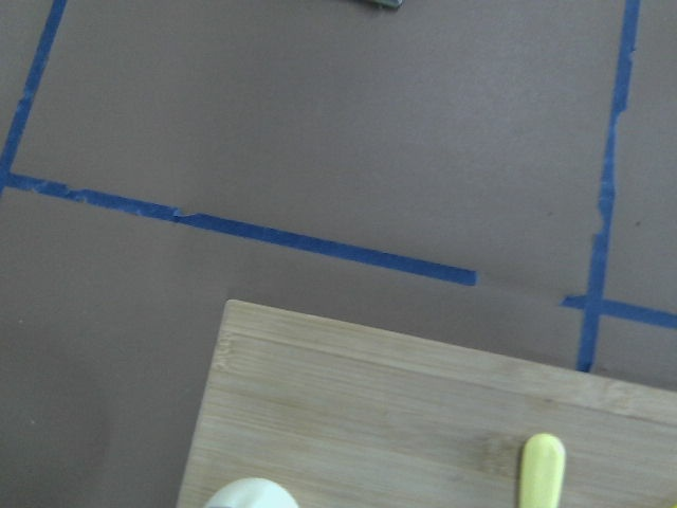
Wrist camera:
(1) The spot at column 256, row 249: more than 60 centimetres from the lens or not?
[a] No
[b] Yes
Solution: a
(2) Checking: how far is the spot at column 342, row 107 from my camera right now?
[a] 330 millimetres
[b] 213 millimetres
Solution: a
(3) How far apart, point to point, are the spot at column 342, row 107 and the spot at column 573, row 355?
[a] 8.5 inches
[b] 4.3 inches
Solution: a
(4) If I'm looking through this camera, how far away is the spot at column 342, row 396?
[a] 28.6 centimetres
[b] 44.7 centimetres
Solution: a
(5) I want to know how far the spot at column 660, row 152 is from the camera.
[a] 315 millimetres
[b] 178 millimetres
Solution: a
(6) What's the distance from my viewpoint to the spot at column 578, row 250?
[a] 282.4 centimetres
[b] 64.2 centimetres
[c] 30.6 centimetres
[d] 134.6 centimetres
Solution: c
